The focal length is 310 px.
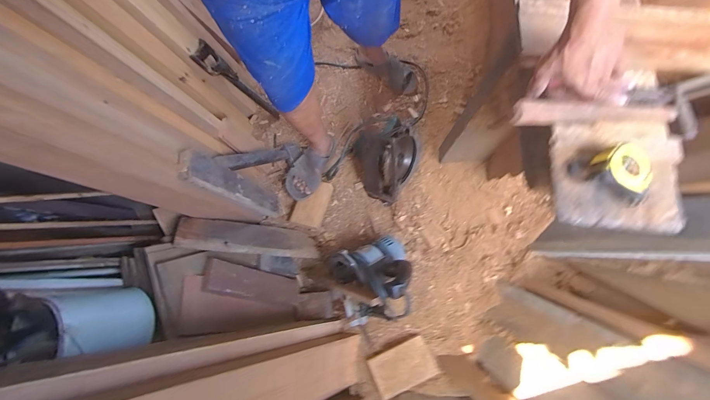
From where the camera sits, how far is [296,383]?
62.9 centimetres

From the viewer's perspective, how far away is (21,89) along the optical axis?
0.500 m

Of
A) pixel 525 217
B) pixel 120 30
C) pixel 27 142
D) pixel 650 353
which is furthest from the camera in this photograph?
pixel 525 217

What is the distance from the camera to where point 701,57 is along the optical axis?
50.9cm

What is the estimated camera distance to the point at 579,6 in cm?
37.7

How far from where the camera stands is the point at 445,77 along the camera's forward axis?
1.183 metres

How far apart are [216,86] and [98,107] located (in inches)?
17.62

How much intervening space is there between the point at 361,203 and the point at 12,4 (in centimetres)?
85.9

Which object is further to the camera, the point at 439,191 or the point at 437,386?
the point at 439,191

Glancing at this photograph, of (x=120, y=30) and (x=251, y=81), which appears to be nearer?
(x=120, y=30)

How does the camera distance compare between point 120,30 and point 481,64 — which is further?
point 481,64

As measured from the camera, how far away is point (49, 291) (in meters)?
0.628

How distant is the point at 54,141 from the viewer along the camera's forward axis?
52.5 centimetres

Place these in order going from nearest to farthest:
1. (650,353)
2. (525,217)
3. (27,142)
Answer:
(27,142), (650,353), (525,217)

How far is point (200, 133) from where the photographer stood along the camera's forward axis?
843 mm

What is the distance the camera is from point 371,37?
2.442 feet

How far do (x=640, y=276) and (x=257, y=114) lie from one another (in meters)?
1.230

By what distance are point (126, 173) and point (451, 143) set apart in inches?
33.07

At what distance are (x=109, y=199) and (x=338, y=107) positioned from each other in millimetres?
788

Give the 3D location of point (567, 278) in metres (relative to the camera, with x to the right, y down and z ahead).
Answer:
(0.618, 0.229, 0.897)

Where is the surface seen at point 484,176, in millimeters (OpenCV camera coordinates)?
(417, -75, 988)

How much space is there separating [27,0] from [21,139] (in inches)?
9.75

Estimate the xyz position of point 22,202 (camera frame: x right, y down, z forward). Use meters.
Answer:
(-0.719, 0.005, 0.665)
